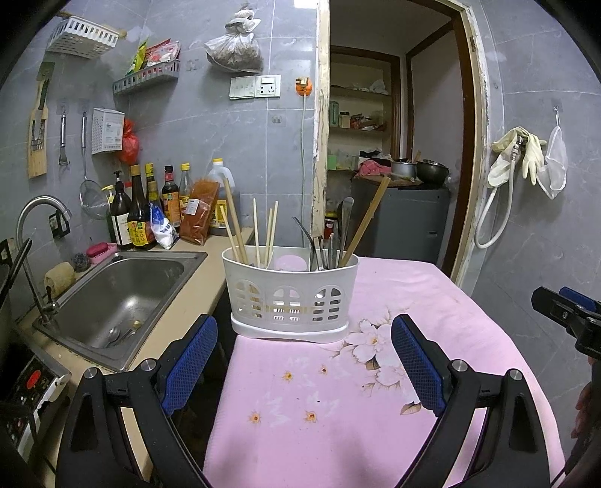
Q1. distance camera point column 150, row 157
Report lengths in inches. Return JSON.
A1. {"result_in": 26.6}

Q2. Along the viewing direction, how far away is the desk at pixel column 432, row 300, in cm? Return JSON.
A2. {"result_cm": 41.2}

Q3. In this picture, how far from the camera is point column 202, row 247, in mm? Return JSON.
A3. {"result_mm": 631}

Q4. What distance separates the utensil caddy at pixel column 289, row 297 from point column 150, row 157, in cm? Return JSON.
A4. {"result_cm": 79.2}

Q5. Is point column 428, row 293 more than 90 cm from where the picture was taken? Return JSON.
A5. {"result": false}

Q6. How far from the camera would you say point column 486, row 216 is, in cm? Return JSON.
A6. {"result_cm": 76.9}

